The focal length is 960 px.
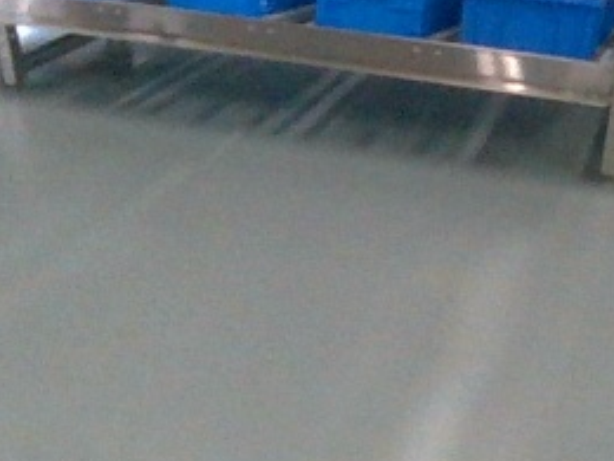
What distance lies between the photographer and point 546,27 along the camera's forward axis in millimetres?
2372

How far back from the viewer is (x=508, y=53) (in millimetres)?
2419

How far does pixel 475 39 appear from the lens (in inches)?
96.36

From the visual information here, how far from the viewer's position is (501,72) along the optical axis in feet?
8.019

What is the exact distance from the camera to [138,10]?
109.41 inches

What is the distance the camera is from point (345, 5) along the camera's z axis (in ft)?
8.520
